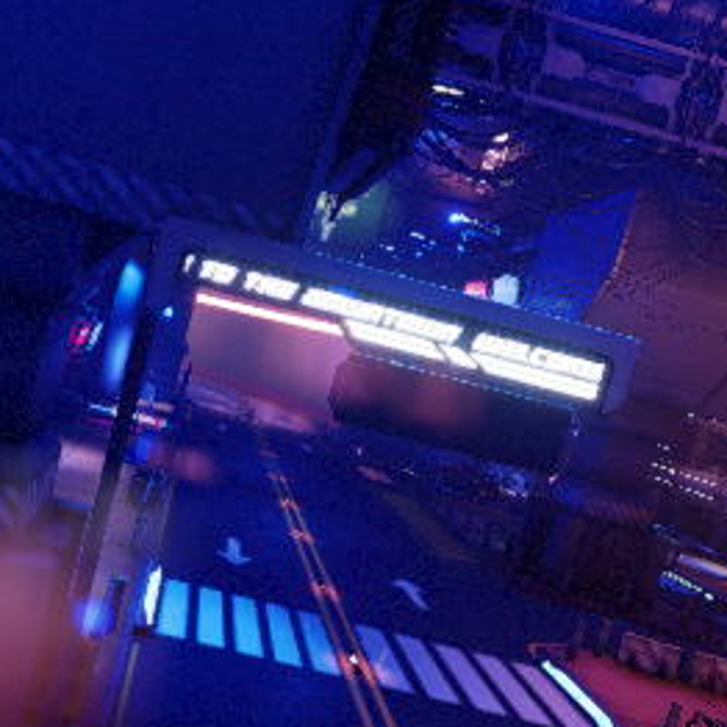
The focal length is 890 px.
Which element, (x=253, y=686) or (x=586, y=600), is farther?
(x=586, y=600)

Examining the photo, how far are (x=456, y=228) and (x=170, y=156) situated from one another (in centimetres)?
5238

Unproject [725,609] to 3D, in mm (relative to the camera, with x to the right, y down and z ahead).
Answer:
(15254, 10762, 40153)

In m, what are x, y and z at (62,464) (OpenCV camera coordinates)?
(-10.68, 3.61, 29.92)

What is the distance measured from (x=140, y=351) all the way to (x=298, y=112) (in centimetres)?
310

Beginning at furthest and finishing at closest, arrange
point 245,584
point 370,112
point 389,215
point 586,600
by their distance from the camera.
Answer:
1. point 389,215
2. point 586,600
3. point 245,584
4. point 370,112

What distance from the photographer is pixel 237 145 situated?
10.2 m

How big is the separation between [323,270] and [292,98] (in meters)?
1.89

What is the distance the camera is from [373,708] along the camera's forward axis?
667 inches

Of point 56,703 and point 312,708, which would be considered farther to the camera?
point 312,708

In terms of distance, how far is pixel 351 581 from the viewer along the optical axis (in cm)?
2624

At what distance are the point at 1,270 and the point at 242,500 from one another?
23645 mm

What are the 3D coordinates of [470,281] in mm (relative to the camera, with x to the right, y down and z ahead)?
(4753, -3703, 43897)

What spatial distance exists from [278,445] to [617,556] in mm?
25234

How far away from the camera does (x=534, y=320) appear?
9.95m

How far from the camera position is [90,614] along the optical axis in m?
16.8

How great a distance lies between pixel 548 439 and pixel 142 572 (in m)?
13.4

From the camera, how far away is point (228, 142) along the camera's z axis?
33.3 feet

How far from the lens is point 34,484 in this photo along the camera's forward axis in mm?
11896

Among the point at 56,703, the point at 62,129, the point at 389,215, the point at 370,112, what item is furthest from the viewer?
the point at 389,215

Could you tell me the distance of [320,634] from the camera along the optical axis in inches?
807

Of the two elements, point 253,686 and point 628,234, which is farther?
point 628,234

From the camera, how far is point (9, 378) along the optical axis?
1136cm
